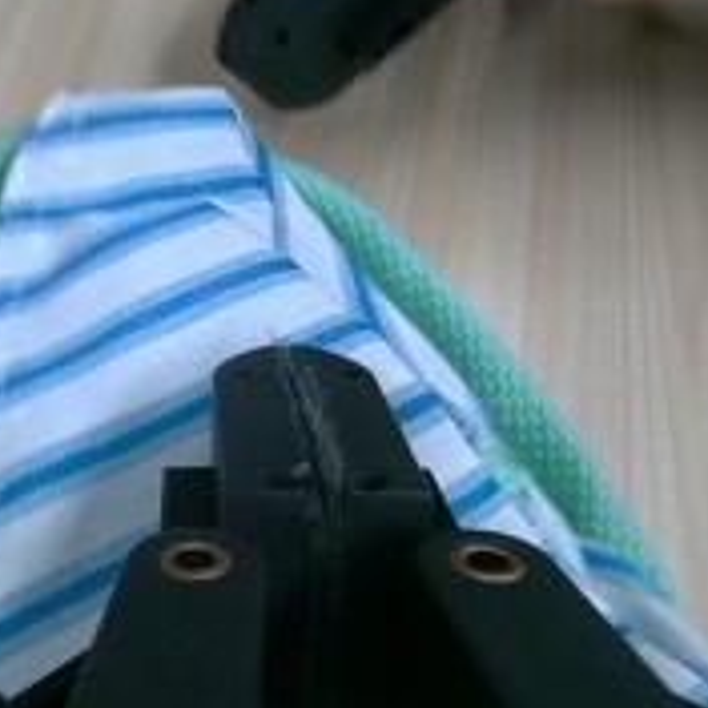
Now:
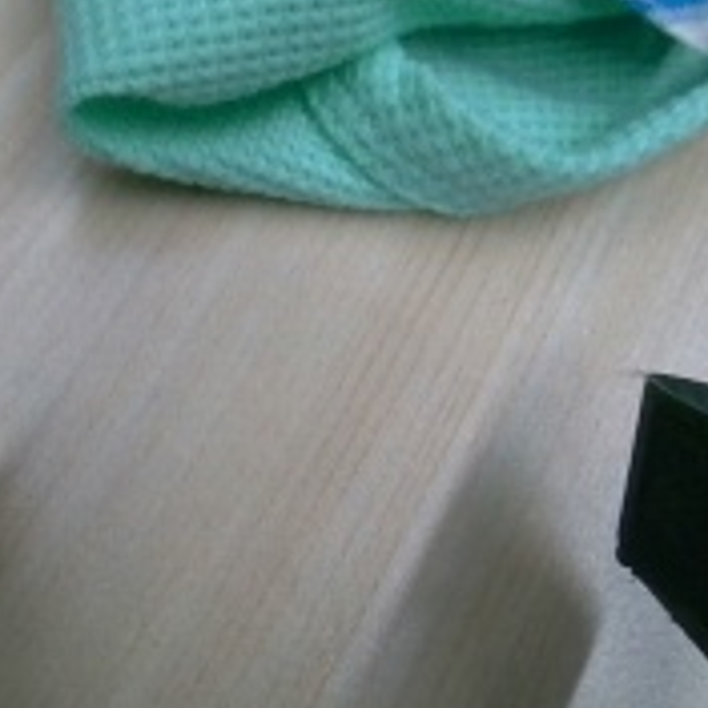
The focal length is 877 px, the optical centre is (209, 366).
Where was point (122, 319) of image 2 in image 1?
out of view
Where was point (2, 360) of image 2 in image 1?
out of view
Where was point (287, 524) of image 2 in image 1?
out of view
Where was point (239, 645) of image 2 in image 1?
out of view
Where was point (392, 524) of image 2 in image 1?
out of view
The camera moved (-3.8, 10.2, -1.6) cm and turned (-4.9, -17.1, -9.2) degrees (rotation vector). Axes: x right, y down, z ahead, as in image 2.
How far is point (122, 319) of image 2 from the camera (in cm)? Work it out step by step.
Match in image 1: out of view, so can't triangulate
Depth by eye ≈ 12.0 cm
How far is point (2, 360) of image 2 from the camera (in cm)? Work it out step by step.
Match in image 1: out of view, so can't triangulate
Depth by eye ≈ 11.7 cm
